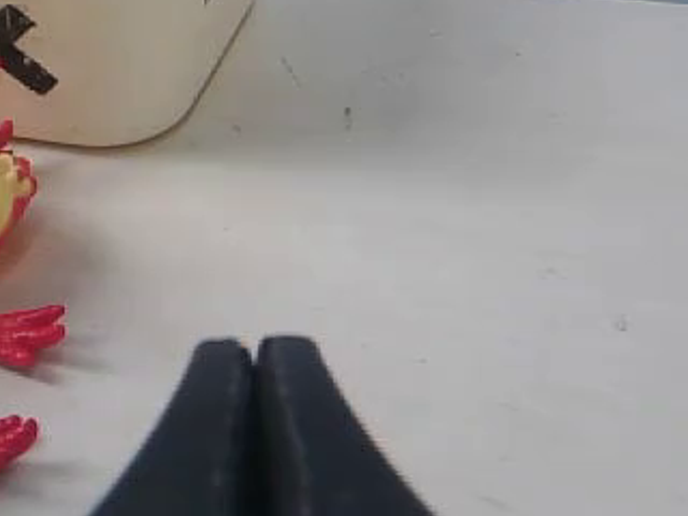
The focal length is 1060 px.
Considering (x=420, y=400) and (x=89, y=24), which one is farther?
(x=89, y=24)

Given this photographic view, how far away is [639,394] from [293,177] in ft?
0.58

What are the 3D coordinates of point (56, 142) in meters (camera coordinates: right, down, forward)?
(-0.137, -0.054, 0.496)

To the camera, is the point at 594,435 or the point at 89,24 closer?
the point at 594,435

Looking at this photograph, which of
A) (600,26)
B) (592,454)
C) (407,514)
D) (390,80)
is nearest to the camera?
(407,514)

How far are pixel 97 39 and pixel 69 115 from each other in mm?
44

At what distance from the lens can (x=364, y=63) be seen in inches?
22.70

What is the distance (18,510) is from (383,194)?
8.48 inches

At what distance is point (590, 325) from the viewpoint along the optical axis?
0.42 m

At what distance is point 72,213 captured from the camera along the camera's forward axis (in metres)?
0.45

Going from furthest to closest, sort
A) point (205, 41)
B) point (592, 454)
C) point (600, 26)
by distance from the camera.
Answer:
point (600, 26), point (205, 41), point (592, 454)

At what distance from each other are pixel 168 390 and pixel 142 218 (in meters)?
0.10

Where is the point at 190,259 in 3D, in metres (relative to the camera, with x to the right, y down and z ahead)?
(-0.063, 0.001, 0.432)

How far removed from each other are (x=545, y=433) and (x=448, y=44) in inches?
11.42

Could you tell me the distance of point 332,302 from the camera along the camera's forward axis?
418 mm

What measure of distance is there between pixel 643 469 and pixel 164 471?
29.9 centimetres

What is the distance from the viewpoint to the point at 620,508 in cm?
34.9

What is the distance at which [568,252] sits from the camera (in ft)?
1.48

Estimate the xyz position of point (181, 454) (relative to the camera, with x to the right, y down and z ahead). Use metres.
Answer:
(-0.014, 0.017, 0.091)

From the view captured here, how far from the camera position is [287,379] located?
10.6 cm

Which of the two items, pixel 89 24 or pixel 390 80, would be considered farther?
pixel 390 80

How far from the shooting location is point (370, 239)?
0.45 metres

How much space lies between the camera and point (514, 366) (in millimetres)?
396
